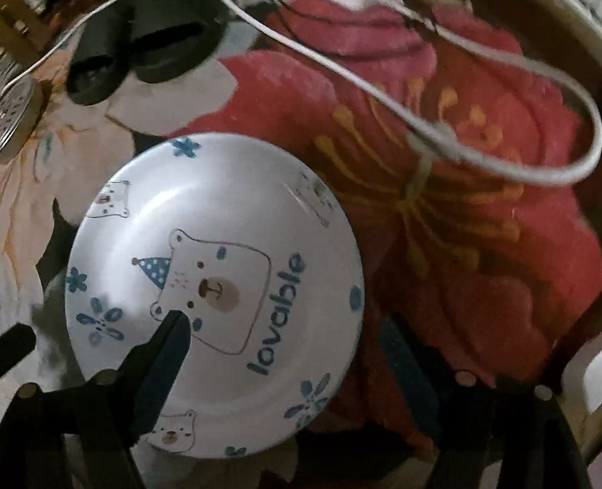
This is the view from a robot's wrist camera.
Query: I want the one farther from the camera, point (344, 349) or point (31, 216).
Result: point (31, 216)
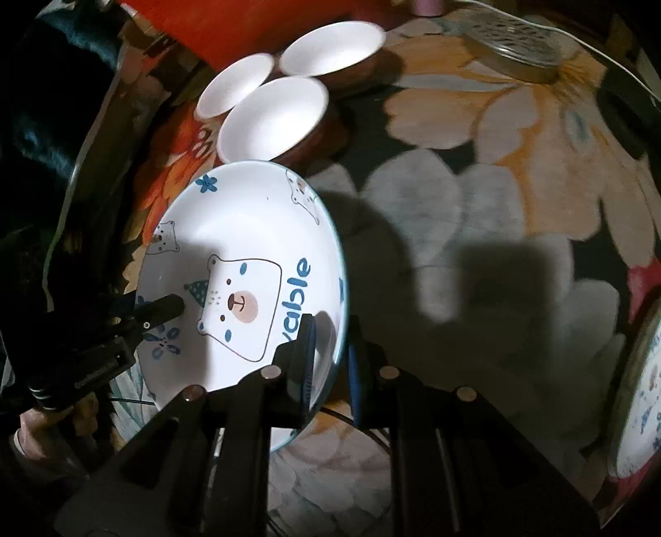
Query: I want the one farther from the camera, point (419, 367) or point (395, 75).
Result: point (395, 75)
